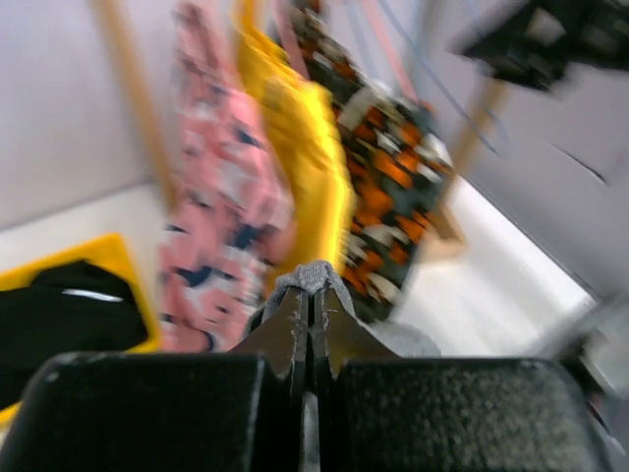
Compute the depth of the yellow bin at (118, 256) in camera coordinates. 720 mm.
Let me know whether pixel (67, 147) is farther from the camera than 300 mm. Yes.
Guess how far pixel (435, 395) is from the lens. 32 mm.
